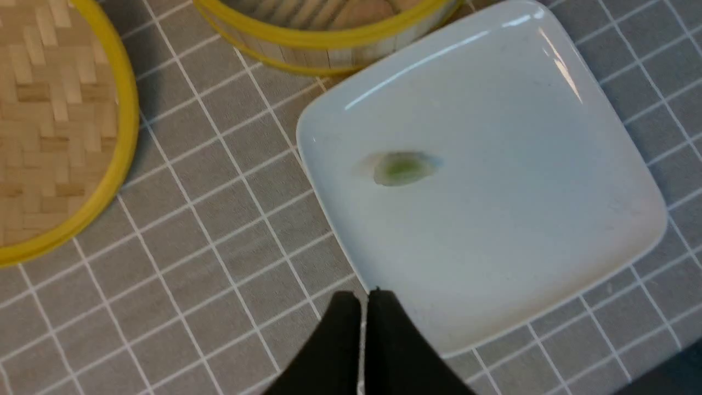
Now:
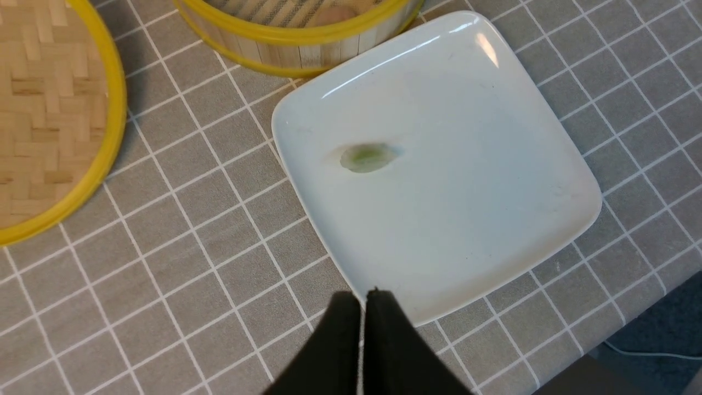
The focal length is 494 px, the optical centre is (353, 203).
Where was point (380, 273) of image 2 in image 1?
[412, 294]
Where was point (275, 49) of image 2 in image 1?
[298, 48]
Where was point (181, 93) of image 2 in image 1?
[198, 95]
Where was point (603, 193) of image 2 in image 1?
[668, 207]
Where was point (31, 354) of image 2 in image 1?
[49, 371]
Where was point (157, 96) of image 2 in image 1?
[172, 99]
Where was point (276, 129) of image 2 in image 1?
[301, 137]
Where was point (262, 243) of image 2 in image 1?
[285, 260]
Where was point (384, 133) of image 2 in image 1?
[419, 139]
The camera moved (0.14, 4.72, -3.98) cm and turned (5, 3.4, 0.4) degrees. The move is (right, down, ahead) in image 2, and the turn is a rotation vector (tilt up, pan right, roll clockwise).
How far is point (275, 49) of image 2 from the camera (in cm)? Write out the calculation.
Same point in image 1: (298, 48)
Lens distortion: small
Without the rotation = (298, 48) rotated by (-5, -3.4, -0.4) degrees = (269, 94)
Shift in y = 94 - 49 = 45 px
Pixels from centre = 94 - 203 = -109 px
Depth = (focal length · move down - pixels from centre · move ahead) / shift = (494 · 4.72 - (-109) · (-3.98)) / 45 = (2331.68 - 433.82) / 45 = 1897.86 / 45 = 42.2 cm
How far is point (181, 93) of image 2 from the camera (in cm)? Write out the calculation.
Same point in image 1: (198, 95)
Lens distortion: small
Without the rotation = (198, 95) rotated by (-5, -3.4, -0.4) degrees = (167, 139)
Shift in y = 139 - 93 = 46 px
Pixels from centre = 139 - 203 = -64 px
Depth = (focal length · move down - pixels from centre · move ahead) / shift = (494 · 4.72 - (-64) · (-3.98)) / 46 = (2331.68 - 254.72) / 46 = 2076.96 / 46 = 45.2 cm
